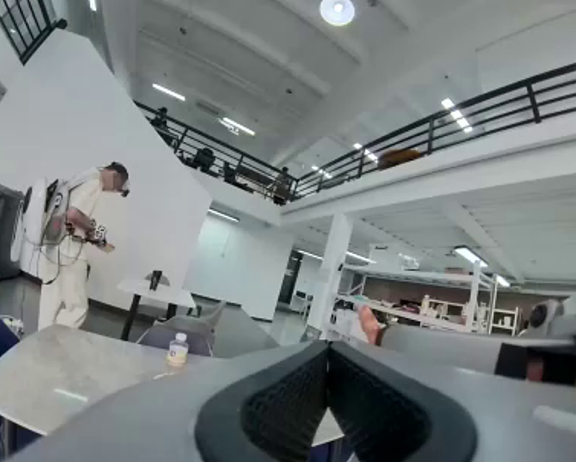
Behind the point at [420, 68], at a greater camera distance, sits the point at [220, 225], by two hundred ninety centimetres.
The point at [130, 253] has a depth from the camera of two hundred ninety-four centimetres.
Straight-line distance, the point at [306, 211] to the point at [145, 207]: two hundred seventy-four centimetres.
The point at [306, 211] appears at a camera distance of four hundred fifty centimetres.
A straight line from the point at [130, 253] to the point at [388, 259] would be three hundred thirty-four centimetres long.
